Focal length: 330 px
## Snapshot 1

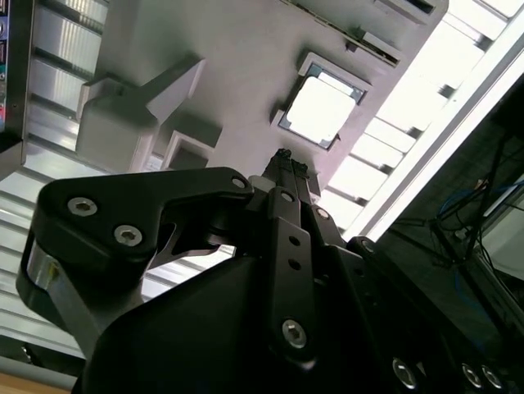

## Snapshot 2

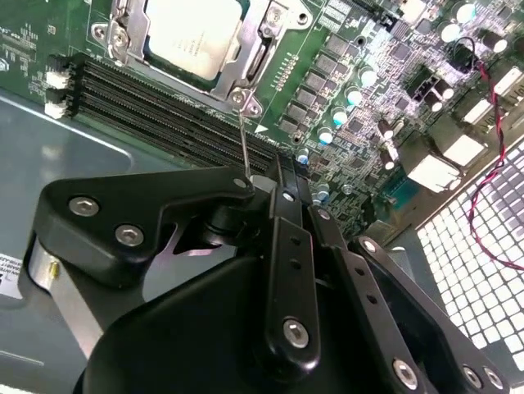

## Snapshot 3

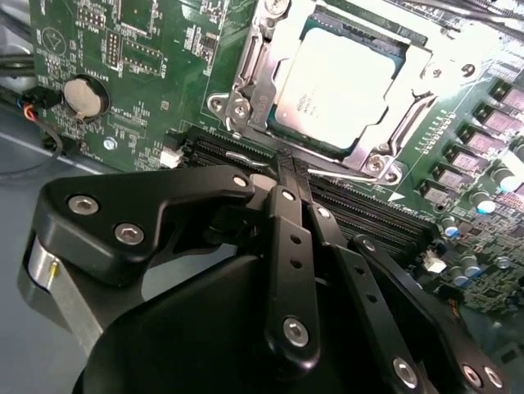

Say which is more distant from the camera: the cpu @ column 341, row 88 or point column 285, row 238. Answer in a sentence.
The cpu @ column 341, row 88 is the more distant one.
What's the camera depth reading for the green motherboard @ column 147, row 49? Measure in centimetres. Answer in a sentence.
Its depth is about 15.0 cm.
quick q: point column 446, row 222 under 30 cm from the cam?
yes
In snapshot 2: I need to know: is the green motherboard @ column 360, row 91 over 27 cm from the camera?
no
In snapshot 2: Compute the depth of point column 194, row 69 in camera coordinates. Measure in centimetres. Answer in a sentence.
Its depth is about 17.6 cm.
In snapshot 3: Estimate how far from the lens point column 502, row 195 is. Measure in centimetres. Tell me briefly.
Around 15.8 cm.
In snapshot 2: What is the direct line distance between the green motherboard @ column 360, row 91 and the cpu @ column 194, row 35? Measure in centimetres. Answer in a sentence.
That's roughly 9.4 cm.
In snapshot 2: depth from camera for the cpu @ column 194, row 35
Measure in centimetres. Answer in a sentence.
It's 16.5 cm away.
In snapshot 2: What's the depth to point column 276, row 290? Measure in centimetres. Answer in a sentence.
It's about 7.0 cm away.
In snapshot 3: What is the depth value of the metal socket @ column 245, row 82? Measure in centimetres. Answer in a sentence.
I'd say 14.4 cm.
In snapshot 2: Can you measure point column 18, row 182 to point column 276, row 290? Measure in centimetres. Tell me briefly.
About 16.2 cm apart.
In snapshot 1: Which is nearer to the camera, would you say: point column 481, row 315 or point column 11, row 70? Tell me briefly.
Point column 11, row 70, it seems.
